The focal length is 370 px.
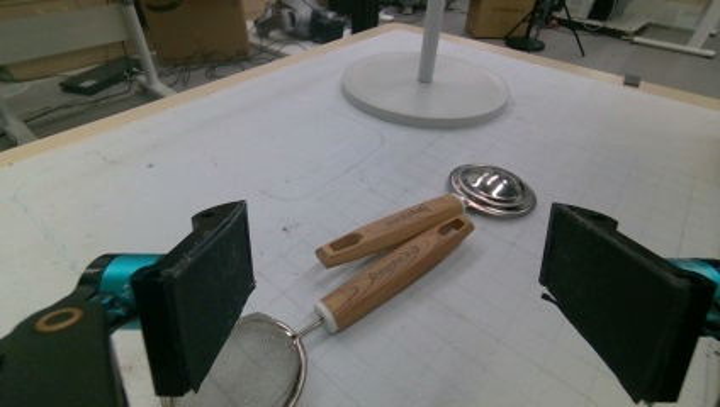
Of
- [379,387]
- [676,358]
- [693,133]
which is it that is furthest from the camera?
[693,133]

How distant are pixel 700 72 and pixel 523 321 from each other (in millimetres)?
3127

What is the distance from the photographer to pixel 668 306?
0.06m

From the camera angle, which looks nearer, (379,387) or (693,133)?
(379,387)

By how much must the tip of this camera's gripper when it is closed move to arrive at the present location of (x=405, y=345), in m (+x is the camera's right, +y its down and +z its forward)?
(0.016, 0.073, 0.094)

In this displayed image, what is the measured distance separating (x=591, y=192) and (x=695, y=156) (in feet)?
0.50

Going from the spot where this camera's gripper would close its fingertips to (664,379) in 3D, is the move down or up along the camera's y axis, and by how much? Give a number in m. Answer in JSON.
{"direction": "down", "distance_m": 0.024}

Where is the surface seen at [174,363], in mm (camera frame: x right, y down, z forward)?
(-34, 30, 68)

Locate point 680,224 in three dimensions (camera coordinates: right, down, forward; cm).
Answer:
(25.6, 1.7, 29.3)

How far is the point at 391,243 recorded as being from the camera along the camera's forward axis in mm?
245

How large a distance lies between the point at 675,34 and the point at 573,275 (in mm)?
4001

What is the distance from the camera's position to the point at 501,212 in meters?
0.29

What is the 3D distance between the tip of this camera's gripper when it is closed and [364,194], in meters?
0.20

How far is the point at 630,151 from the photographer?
0.38 m

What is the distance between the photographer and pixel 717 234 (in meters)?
0.28

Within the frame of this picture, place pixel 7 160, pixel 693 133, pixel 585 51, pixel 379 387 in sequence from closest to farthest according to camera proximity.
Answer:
pixel 379 387
pixel 7 160
pixel 693 133
pixel 585 51

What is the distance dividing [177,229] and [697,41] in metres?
3.77

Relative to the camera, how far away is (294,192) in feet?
1.01

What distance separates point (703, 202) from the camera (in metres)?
0.32

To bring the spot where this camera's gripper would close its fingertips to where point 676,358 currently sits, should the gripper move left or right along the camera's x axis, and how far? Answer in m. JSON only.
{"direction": "right", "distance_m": 0.045}

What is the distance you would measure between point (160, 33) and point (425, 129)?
2.16 metres

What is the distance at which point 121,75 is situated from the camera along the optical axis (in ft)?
6.28

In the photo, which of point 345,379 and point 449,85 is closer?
point 345,379

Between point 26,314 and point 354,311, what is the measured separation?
0.19 m

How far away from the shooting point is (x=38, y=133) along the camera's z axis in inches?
61.59

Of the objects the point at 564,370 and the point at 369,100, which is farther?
the point at 369,100

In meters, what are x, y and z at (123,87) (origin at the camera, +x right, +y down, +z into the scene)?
(-1.244, -0.609, 1.919)
